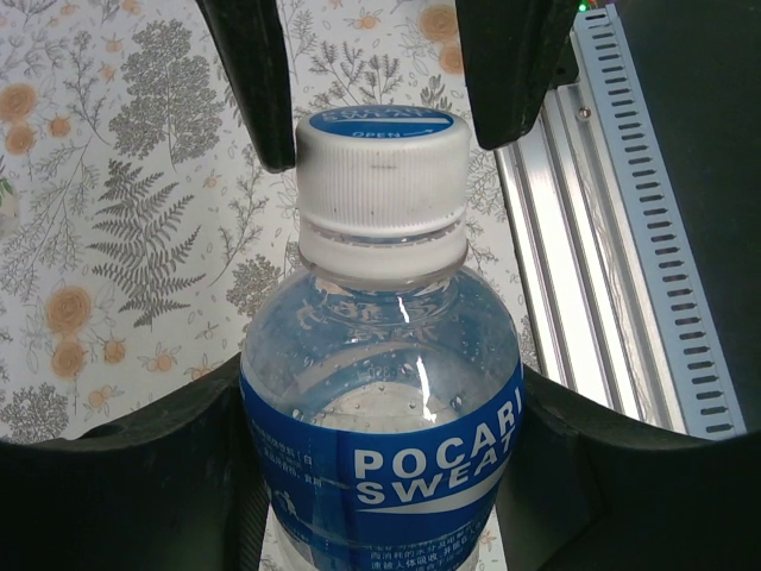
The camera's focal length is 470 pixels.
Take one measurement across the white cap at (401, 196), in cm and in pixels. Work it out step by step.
True size ≈ 2.8 cm
Endpoints: (297, 196), (466, 196)
Size in the image = 466 - 297 = 169 px
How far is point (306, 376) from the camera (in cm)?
8.2
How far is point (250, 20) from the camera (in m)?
0.056
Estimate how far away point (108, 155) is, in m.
0.416
